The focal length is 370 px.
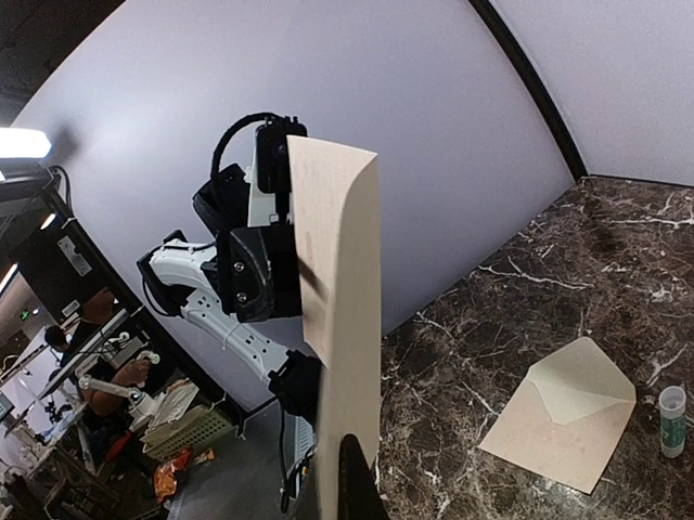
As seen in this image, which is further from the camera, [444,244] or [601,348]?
[444,244]

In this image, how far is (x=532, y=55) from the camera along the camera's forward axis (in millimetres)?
650

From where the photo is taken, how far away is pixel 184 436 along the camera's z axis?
0.791 meters

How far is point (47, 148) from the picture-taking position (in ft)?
1.903

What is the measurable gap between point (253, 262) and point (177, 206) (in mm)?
562

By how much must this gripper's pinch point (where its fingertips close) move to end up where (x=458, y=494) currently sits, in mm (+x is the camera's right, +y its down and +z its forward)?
(137, 213, 255)

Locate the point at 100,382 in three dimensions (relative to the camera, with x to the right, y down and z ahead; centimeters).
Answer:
(-87.6, 45.2, 113.6)

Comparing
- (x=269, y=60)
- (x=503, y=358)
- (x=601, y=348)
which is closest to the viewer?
(x=601, y=348)

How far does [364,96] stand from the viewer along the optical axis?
68.5cm

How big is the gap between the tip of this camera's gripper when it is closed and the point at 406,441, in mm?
442

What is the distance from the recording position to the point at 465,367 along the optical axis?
1.720ft

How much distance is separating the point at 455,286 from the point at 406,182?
23.6 centimetres

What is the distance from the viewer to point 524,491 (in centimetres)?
30.0

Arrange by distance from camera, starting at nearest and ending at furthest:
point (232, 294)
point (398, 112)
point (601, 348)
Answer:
point (232, 294), point (601, 348), point (398, 112)

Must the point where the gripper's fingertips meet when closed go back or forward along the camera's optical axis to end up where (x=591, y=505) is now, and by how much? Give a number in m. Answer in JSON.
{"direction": "forward", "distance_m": 0.142}

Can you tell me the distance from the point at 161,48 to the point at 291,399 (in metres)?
0.709

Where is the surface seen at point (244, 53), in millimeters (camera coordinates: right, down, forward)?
(-182, -408, 639)

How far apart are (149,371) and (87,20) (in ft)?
10.139

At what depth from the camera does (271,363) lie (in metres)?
0.555

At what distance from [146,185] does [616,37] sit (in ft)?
3.016

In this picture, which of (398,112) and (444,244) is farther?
(444,244)

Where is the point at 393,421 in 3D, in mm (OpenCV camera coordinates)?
(86, 245, 527)

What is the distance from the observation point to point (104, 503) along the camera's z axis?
2.372m

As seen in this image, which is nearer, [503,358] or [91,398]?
[503,358]

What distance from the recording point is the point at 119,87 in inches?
24.49

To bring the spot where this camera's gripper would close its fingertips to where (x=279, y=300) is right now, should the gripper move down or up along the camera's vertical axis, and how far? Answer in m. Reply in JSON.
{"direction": "up", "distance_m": 0.023}

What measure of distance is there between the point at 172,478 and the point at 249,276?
0.731m
